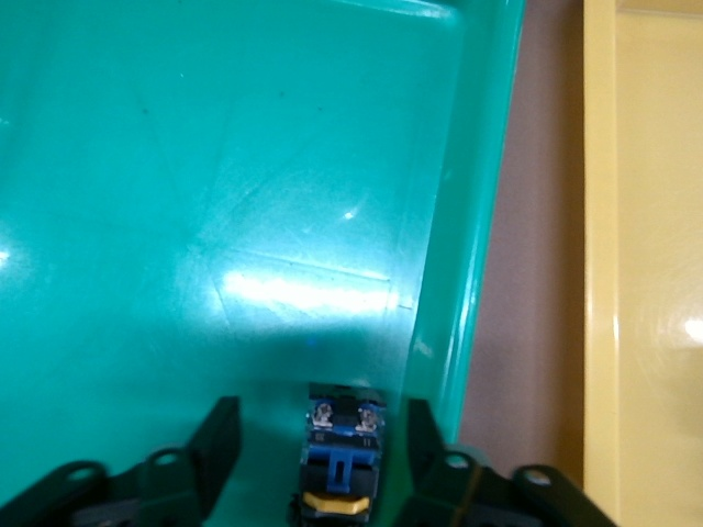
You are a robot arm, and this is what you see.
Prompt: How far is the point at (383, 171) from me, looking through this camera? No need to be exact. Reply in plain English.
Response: Looks like 207mm.

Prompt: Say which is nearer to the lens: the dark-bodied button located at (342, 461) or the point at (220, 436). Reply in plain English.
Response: The nearer one is the point at (220, 436).

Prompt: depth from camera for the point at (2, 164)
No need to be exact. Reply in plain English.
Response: Roughly 196mm.

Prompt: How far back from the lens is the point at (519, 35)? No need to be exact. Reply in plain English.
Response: The camera is 195mm from the point at (519, 35).

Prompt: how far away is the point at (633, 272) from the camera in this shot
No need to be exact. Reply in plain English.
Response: Roughly 207mm from the viewpoint.

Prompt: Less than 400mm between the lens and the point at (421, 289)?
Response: Yes

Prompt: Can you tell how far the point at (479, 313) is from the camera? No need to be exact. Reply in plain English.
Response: Estimated at 201mm.

